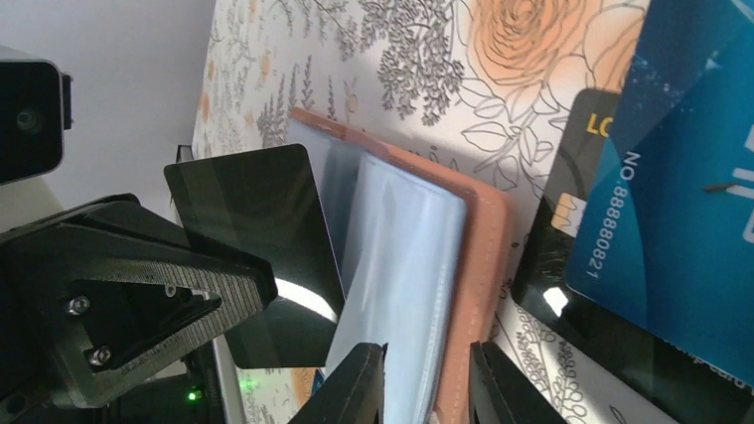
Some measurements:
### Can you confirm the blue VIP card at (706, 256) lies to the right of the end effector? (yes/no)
yes

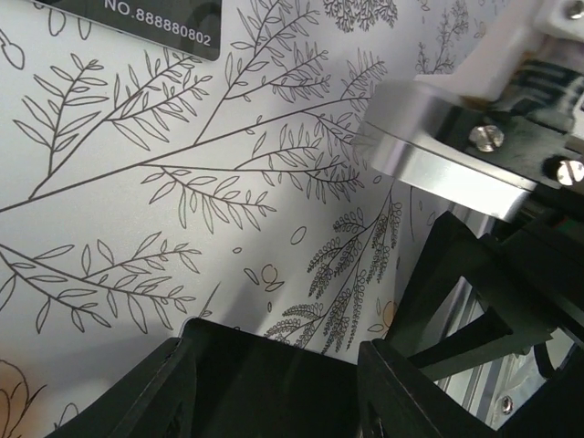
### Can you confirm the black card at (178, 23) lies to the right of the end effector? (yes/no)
no

